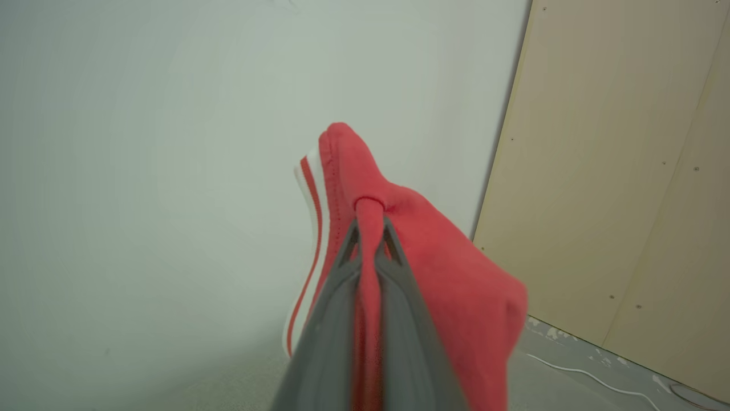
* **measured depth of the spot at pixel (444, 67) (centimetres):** 74.8
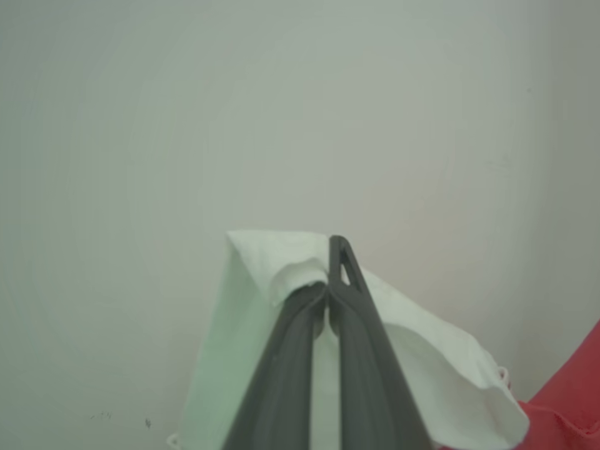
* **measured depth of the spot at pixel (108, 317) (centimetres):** 25.0
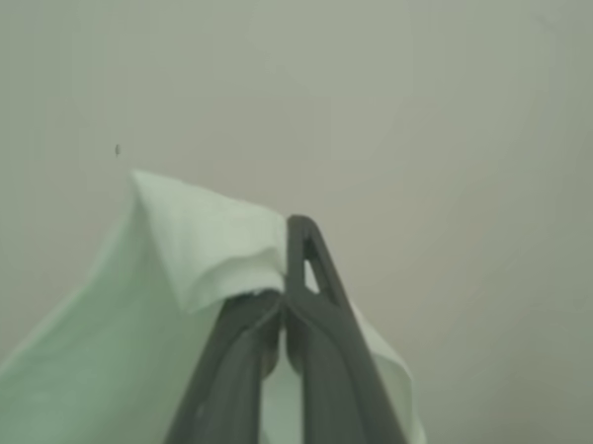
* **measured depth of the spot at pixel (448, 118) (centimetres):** 53.2
